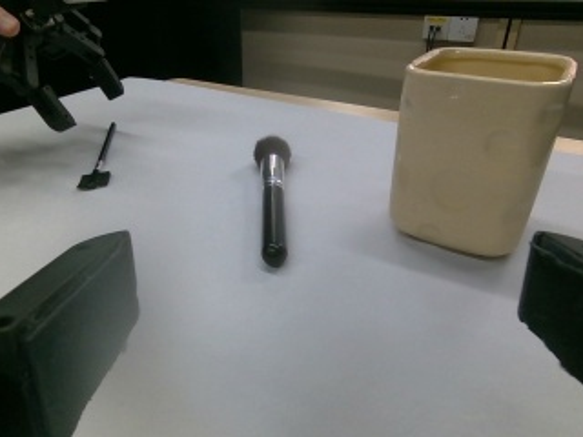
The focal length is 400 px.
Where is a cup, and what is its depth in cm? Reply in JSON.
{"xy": [485, 95], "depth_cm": 19.5}
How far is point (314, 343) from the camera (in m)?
0.197
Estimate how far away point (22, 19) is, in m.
0.349
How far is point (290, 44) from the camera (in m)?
1.668
